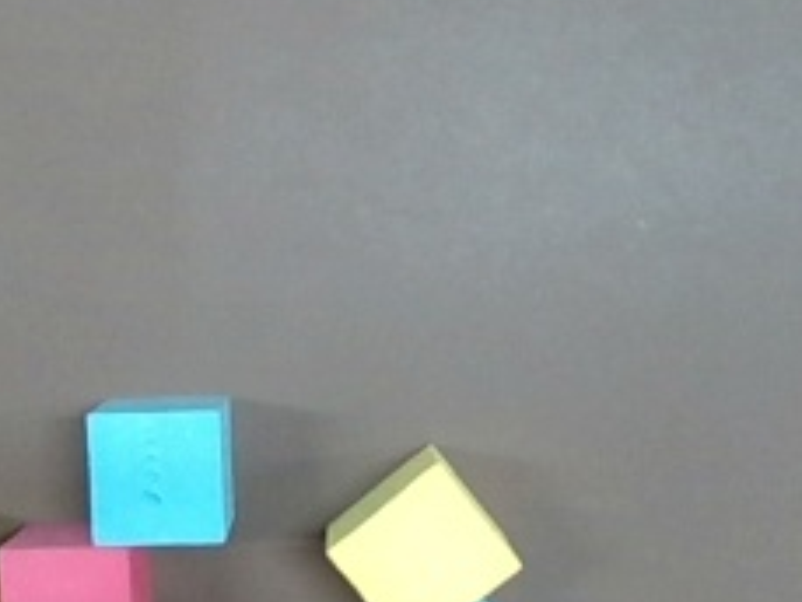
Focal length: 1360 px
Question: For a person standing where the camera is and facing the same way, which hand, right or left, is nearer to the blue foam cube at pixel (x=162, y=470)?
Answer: left

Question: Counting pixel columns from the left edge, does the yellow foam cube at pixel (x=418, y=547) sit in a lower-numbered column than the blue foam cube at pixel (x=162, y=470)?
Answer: no

